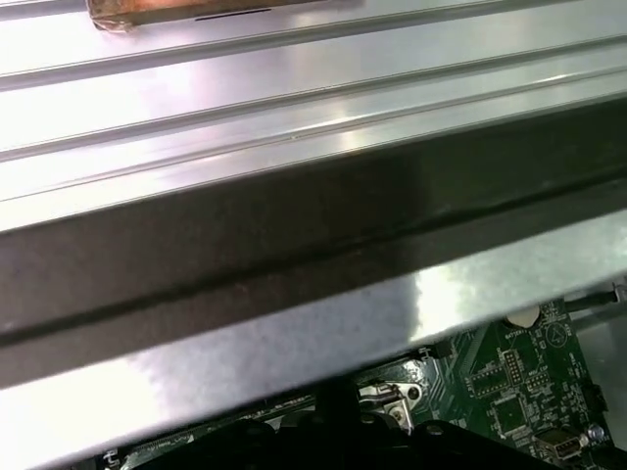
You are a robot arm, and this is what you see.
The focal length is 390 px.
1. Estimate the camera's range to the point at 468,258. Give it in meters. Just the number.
0.037
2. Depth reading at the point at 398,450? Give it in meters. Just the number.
0.079
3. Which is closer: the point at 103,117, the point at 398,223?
point at 398,223
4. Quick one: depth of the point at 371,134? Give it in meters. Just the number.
0.225
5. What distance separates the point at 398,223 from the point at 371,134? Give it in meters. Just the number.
0.201
